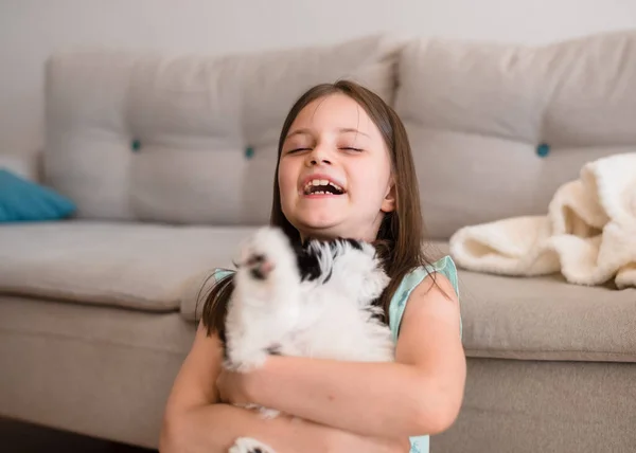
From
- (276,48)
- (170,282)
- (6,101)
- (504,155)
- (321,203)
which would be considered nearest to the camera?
(321,203)

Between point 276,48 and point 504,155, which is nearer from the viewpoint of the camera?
point 504,155

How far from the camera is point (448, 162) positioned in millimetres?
1532

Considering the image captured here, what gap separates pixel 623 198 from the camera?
1100 mm

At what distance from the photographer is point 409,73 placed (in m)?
1.62

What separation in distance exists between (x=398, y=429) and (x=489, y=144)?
3.37ft

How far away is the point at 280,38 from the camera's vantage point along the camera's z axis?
2.19 metres

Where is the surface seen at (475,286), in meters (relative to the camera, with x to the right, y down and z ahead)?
(0.27, 0.10, 1.03)

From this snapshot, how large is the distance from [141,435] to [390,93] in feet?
3.59

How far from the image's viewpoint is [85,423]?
1220 millimetres

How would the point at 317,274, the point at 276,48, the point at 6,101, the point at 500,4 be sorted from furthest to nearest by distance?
the point at 6,101 → the point at 276,48 → the point at 500,4 → the point at 317,274

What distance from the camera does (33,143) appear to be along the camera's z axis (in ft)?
8.84

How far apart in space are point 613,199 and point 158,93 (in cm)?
147

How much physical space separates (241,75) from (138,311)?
989 mm

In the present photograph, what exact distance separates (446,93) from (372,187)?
81 cm

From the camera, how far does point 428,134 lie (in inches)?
61.9

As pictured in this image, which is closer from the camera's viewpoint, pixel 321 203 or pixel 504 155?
pixel 321 203

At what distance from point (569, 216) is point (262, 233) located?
0.84 metres

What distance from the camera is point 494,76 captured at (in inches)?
59.6

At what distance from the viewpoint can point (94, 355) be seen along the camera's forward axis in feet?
4.00

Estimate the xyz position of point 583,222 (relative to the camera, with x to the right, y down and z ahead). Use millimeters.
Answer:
(527, -7, 1179)

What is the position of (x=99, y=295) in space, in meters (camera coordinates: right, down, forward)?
(-0.44, 0.14, 1.19)

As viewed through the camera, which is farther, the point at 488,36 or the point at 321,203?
the point at 488,36
